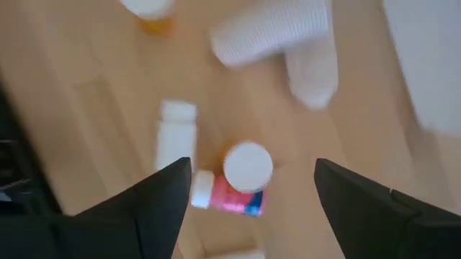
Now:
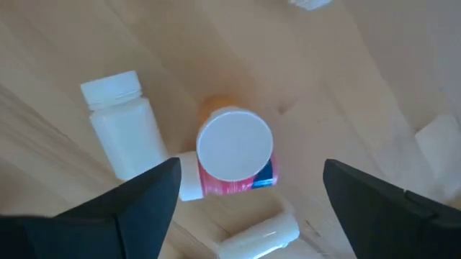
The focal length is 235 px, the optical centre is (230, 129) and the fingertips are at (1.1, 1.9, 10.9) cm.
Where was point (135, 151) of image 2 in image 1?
[178, 154]
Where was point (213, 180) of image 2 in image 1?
[221, 192]
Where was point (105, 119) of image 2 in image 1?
[168, 127]
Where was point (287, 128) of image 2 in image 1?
[277, 179]
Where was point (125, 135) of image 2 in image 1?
[177, 141]
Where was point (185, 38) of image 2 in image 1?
[230, 99]
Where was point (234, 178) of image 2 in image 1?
[241, 186]
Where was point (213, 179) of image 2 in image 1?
[221, 191]
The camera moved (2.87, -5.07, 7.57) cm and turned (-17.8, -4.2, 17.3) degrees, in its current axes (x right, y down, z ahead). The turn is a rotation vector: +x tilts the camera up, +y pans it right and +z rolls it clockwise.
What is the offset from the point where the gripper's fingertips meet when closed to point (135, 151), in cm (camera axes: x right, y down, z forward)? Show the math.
In image 1: (178, 154)
Lens distortion: small
Without the rotation = (178, 154) rotated by (17.8, 4.2, -17.3) degrees = (194, 93)
Shift in x = 194 - 135 = 59 px
Pixels from centre = 194 - 230 = -36 px
Depth = (focal length * move right - pixels from centre * move ahead) / shift = (235 * 2.87 - (-36) * 7.57) / 59 = (674.45 - (-272.52)) / 59 = 946.97 / 59 = 16.1 cm
Right of the camera = (x - centre x) * depth / focal length = (135 - 230) * 16.1 / 235 = -6.5 cm
Down from the camera = (y - centre y) * depth / focal length = (151 - 129) * 16.1 / 235 = 1.5 cm
Offset = (right, down, depth) - fingertips = (-6.5, 1.5, 16.1) - (1.1, 1.9, 10.9) = (-7.6, -0.4, 5.2) cm
Between the fingers? no
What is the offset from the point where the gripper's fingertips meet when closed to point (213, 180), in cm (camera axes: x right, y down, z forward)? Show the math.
In image 1: (221, 192)
Lens distortion: small
Without the rotation = (221, 192) rotated by (17.8, 4.2, -17.3) degrees = (246, 116)
Shift in y = 116 - 180 = -64 px
Pixels from centre = 116 - 129 = -13 px
Depth = (focal length * move down - pixels from centre * move ahead) / shift = (235 * (-5.07) - (-13) * 7.57) / (-64) = (-1191.45 - (-98.41)) / (-64) = -1093.04 / (-64) = 17.1 cm
Right of the camera = (x - centre x) * depth / focal length = (213 - 230) * 17.1 / 235 = -1.2 cm
Down from the camera = (y - centre y) * depth / focal length = (180 - 129) * 17.1 / 235 = 3.7 cm
Offset = (right, down, depth) - fingertips = (-1.2, 3.7, 17.1) - (1.1, 1.9, 10.9) = (-2.3, 1.8, 6.2) cm
Between the fingers? no
